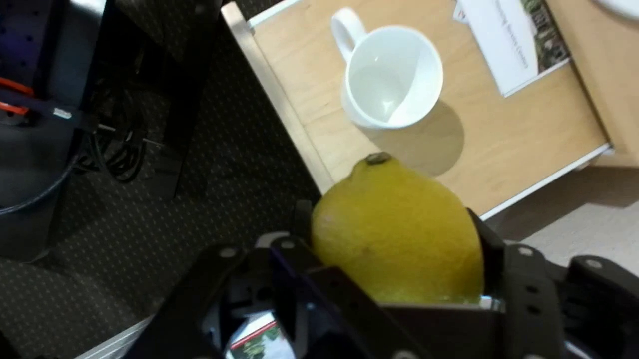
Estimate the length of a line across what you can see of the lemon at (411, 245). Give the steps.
Physical size ~ 6.5 cm
Edges: (332, 187), (479, 294)
Size in pixels = sqrt((479 - 332)**2 + (294 - 187)**2) = 182 px
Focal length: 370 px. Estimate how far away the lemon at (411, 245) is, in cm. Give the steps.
Depth = focal length * physical size / size in pixels = 370 * 6.5 / 182 = 13.2 cm
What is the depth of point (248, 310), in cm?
11.5
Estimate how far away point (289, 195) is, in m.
1.16
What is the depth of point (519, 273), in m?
0.10
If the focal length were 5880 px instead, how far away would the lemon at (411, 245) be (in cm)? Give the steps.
Depth = focal length * physical size / size in pixels = 5880 * 6.5 / 182 = 210.0 cm
